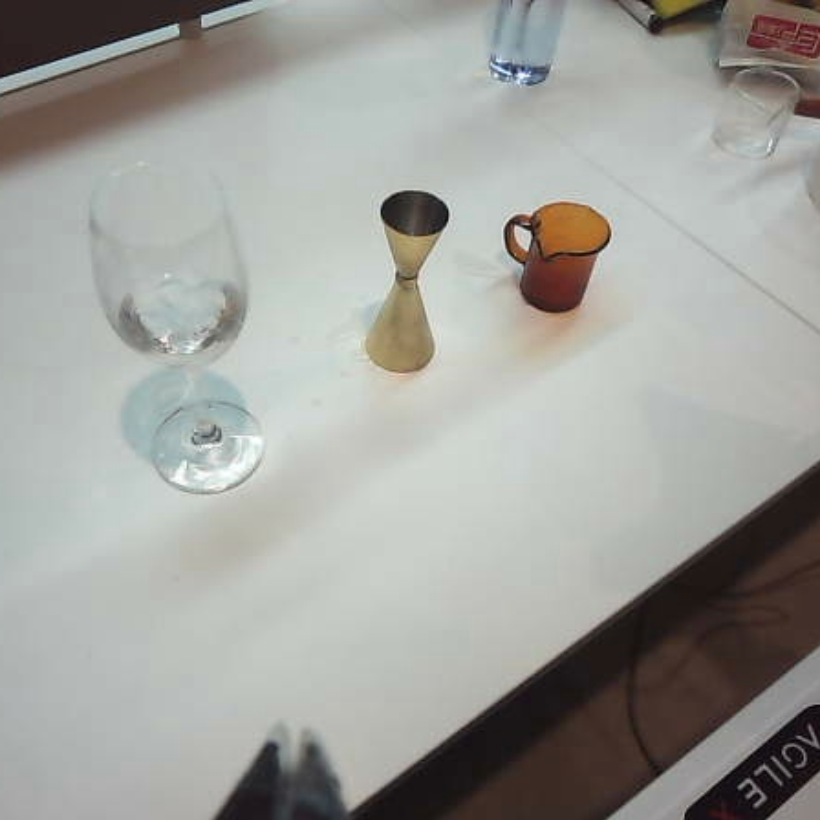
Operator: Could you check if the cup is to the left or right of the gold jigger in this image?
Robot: right
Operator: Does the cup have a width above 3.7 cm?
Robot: yep
